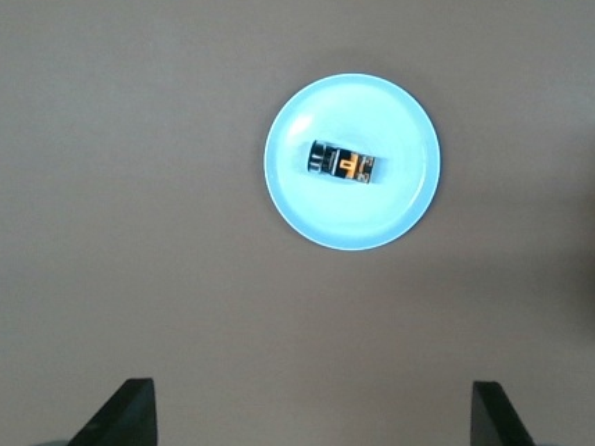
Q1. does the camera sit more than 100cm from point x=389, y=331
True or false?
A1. false

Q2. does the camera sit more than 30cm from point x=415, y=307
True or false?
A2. true

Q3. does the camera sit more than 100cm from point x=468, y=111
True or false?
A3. false

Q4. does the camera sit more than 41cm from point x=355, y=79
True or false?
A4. true

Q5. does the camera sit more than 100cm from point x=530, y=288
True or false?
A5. false

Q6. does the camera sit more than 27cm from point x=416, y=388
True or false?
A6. true

